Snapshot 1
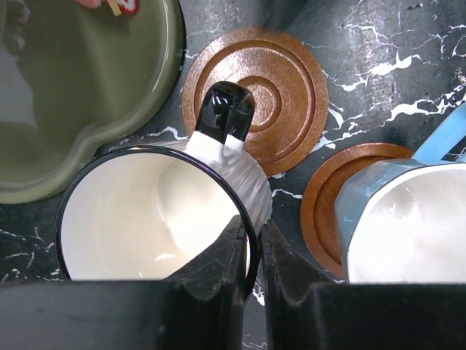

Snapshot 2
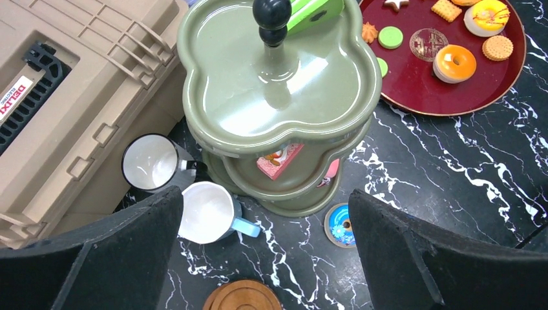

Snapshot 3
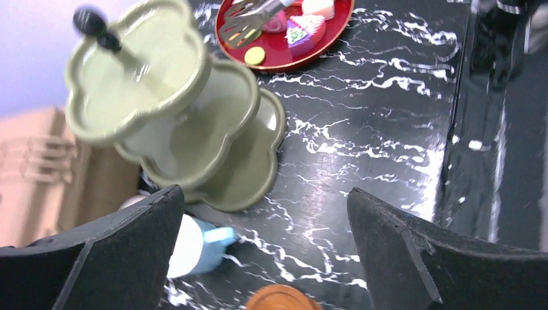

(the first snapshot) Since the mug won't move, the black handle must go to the right in the image to meet it.
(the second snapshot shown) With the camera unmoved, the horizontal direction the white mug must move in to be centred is right.
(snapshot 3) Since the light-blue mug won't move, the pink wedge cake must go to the left in the image to meet it.
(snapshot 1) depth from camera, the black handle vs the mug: closer
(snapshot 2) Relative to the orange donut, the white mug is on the left in the image.
